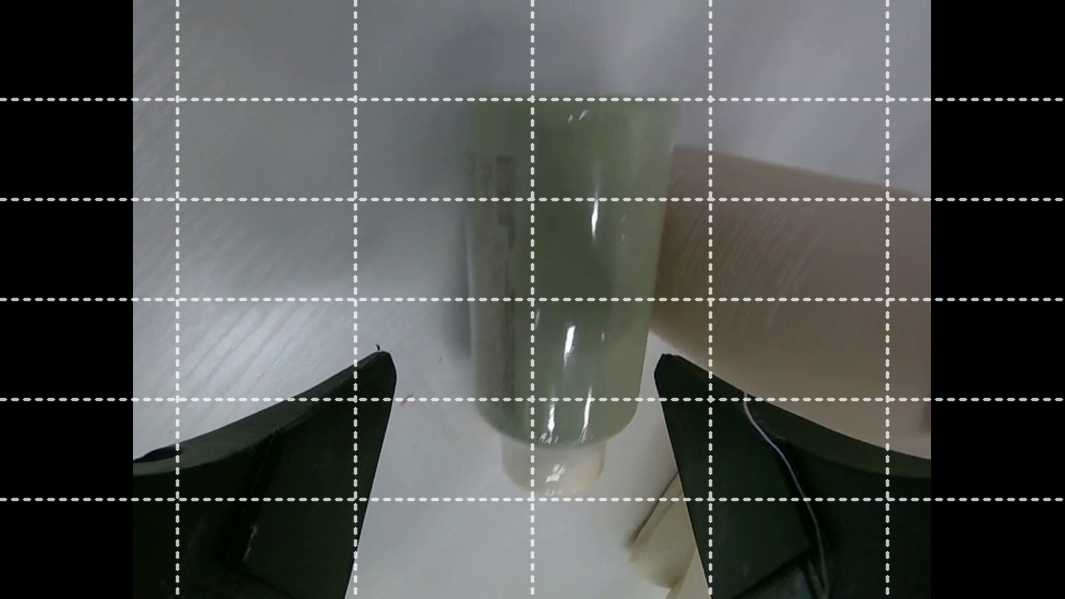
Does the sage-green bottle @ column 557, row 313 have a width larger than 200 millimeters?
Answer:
No
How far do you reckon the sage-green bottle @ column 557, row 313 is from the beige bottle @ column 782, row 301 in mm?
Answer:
72 millimeters
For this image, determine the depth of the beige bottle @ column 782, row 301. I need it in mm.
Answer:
154 millimeters
